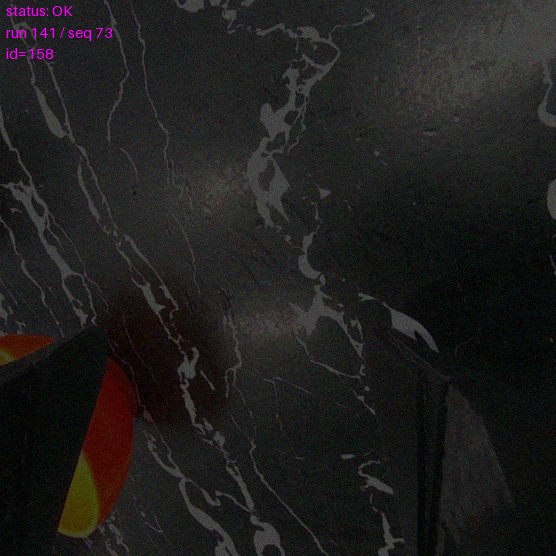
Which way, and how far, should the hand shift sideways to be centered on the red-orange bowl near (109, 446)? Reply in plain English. Approximately 6.3 centimetres left.
